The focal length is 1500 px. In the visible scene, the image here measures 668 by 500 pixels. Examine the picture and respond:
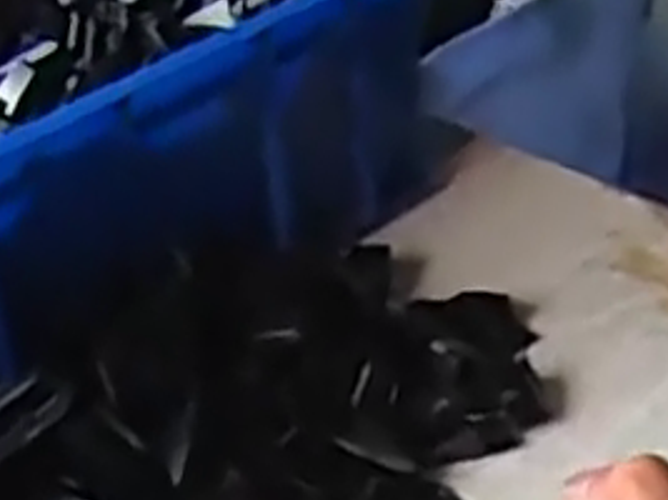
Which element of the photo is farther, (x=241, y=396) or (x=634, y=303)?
(x=634, y=303)

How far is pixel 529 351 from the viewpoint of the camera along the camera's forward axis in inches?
23.81

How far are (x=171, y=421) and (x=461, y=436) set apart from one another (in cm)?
11.0

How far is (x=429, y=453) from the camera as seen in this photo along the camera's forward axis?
55.7cm

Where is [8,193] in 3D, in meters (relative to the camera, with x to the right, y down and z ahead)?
(-0.120, -0.021, 0.544)

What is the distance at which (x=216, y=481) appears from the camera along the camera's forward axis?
1.705ft

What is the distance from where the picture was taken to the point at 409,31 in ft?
2.23

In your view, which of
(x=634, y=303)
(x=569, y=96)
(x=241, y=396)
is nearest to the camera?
(x=241, y=396)

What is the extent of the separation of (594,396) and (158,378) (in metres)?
0.17

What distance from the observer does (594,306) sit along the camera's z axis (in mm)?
625

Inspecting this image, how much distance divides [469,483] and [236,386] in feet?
0.30

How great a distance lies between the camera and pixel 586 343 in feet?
2.00

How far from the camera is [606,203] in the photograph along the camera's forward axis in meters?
0.68

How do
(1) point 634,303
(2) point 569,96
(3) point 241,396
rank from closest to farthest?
1. (3) point 241,396
2. (1) point 634,303
3. (2) point 569,96

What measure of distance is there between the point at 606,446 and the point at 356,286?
118mm

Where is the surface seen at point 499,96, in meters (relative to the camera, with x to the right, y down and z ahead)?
(0.108, -0.101, 0.991)

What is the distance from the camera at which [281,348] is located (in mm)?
564

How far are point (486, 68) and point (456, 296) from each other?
382mm

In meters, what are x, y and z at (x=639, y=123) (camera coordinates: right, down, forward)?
(0.203, -0.085, 1.021)

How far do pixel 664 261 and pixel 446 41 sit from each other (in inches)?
14.24

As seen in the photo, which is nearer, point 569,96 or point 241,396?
point 241,396

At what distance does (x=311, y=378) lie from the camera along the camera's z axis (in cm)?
56.0
